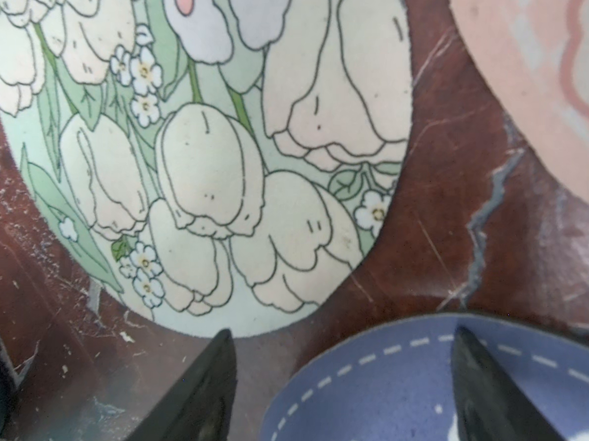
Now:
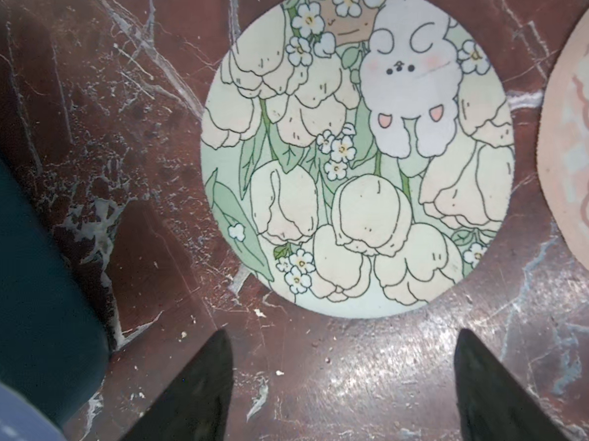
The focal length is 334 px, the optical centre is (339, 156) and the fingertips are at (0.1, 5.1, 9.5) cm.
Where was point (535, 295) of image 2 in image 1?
[500, 274]
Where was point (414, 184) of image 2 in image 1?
[252, 104]
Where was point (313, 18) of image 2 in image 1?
out of view
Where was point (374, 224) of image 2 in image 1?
[215, 186]
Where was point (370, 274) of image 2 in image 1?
[230, 269]
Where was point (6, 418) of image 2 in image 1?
out of view
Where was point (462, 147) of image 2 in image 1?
[309, 12]
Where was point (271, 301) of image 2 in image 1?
[133, 320]
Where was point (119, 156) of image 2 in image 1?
out of view
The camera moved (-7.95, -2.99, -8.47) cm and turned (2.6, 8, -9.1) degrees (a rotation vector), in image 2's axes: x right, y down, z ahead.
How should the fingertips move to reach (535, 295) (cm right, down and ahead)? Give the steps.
Match in image 1: (500, 274)
Lens distortion: small
Without the rotation = (500, 274) rotated by (-2.6, -8, 9.1) degrees = (428, 305)
Shift in x = 428 - 535 = -107 px
Pixels from centre = 428 - 339 = 89 px
Depth = (focal length × move right - pixels from centre × move ahead) / shift = (334 × (-7.95) - 89 × (-8.47)) / (-107) = (-2655.3 - (-753.83)) / (-107) = -1901.47 / (-107) = 17.8 cm
Right of the camera ≈ 10.4 cm
Down from the camera ≈ 7.0 cm
Offset = (right, down, depth) - fingertips = (10.4, 7.0, 17.8) - (0.1, 5.1, 9.5) = (10.3, 1.9, 8.3) cm
Would the fingertips close on that exact spot? no
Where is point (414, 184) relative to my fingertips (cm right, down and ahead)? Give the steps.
Match in image 1: (252, 104)
Lens distortion: small
Without the rotation = (252, 104) rotated by (-2.6, -8, 9.1) degrees = (210, 100)
Shift in x = 210 - 414 = -204 px
Pixels from centre = 210 - 339 = -129 px
Depth = (focal length × move right - pixels from centre × move ahead) / shift = (334 × (-7.95) - (-129) × (-8.47)) / (-204) = (-2655.3 - 1092.63) / (-204) = -3747.93 / (-204) = 18.4 cm
Right of the camera = (x - centre x) × depth / focal length = (414 - 339) × 18.4 / 334 = 4.1 cm
Down from the camera = (y - centre y) × depth / focal length = (184 - 156) × 18.4 / 334 = 1.5 cm
Offset = (right, down, depth) - fingertips = (4.1, 1.5, 18.4) - (0.1, 5.1, 9.5) = (4.0, -3.6, 8.9) cm
Would the fingertips close on that exact spot? no
